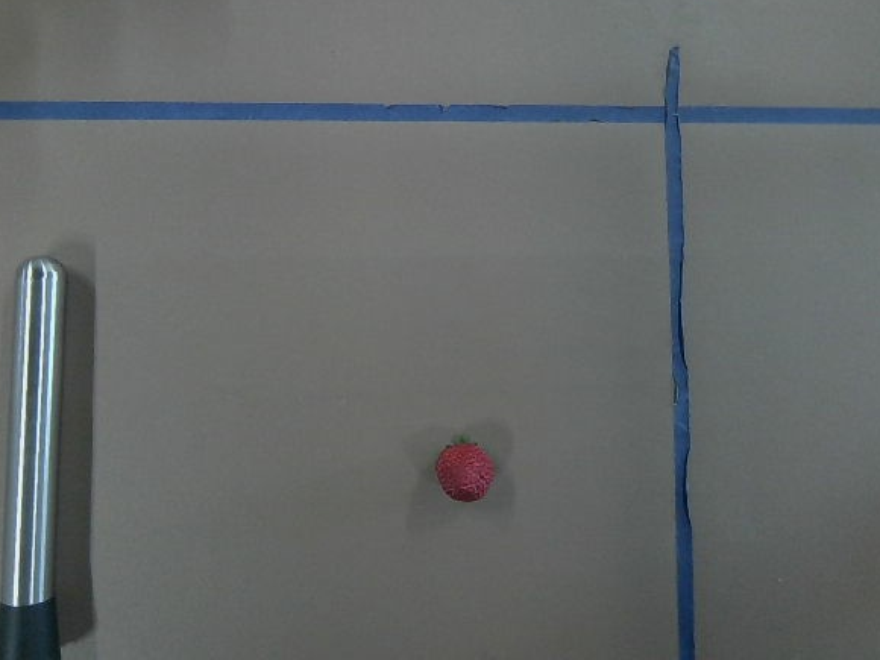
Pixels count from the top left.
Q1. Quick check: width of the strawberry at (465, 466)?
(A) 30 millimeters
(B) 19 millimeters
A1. A

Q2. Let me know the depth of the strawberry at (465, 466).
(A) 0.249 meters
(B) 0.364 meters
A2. B

